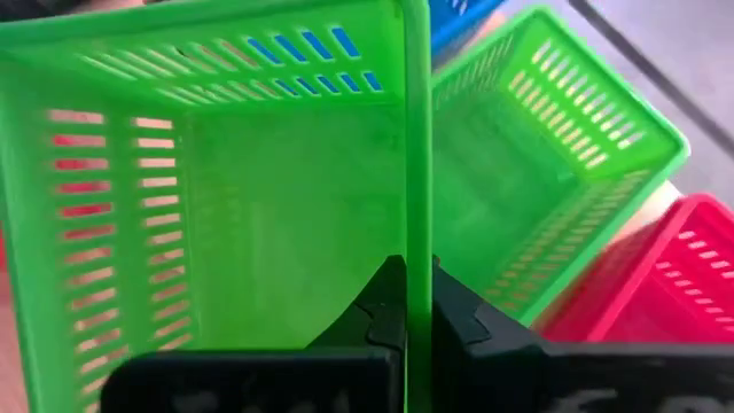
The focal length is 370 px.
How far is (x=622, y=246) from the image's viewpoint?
20.3cm

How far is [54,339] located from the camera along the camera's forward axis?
0.378 feet

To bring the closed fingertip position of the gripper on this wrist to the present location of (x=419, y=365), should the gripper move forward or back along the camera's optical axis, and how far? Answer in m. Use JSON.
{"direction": "back", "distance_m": 0.034}

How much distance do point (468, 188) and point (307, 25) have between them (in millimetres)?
160

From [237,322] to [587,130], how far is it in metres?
0.218

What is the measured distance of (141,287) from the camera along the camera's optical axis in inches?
5.67

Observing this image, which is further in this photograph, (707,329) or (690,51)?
(690,51)

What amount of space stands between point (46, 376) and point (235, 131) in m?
0.105

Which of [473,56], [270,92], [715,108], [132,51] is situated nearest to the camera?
[132,51]

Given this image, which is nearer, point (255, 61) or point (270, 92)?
point (255, 61)

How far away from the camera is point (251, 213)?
0.160 meters

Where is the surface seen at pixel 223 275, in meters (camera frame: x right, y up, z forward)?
(-0.066, -0.029, 0.162)

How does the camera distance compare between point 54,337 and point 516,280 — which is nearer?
point 54,337

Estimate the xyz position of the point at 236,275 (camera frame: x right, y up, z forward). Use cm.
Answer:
(-6.0, -2.9, 16.1)

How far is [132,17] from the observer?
0.093 meters

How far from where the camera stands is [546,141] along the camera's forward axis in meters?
0.243

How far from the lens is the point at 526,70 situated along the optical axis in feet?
0.744

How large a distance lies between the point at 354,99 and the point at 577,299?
16.5 centimetres

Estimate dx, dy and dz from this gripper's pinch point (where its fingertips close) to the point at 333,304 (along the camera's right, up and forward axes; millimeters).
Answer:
(-28, -22, 48)

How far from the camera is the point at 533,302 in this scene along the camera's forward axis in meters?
0.159

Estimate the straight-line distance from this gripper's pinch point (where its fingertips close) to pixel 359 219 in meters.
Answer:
0.051

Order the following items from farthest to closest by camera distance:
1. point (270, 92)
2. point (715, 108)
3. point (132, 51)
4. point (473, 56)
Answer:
point (715, 108)
point (473, 56)
point (270, 92)
point (132, 51)

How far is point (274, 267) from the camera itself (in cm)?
15.9

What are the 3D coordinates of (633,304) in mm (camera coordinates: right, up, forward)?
(157, -58, 223)

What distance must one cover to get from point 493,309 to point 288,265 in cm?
10.6

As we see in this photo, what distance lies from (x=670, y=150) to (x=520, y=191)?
78mm

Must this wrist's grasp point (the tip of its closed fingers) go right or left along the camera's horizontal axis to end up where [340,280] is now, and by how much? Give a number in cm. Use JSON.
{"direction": "left", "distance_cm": 2.5}
